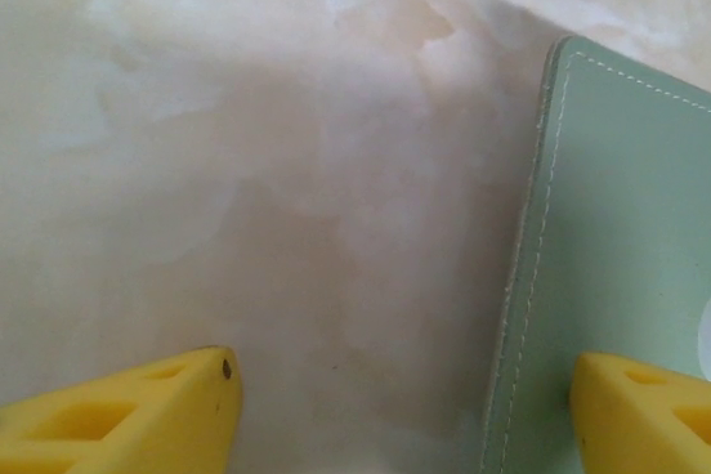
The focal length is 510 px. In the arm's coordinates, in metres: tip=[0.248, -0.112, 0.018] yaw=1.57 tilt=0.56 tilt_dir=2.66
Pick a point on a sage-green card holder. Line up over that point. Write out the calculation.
Sage-green card holder: pixel (622, 244)
Where the gripper would land: (393, 361)
Offset right in the image ≈ 0.041 m
Offset up in the image ≈ 0.025 m
Image right, in the arm's axes = (cos(yaw), sin(yaw)) = (cos(1.57), sin(1.57)) = (0.001, 1.000)
Image up, in the arm's axes = (-sin(yaw), cos(yaw)) = (-1.000, 0.001)
Move = offset right · image right + offset up · image up = 0.041 · (0.001, 1.000) + 0.025 · (-1.000, 0.001) = (-0.025, 0.041) m
New position = tip + move = (0.248, -0.112) + (-0.025, 0.041) = (0.223, -0.071) m
Length of the move = √((-0.025)² + 0.041²) = 0.048 m
Lined up before the move (within 0.02 m)? 0.048 ≥ 0.02, so no
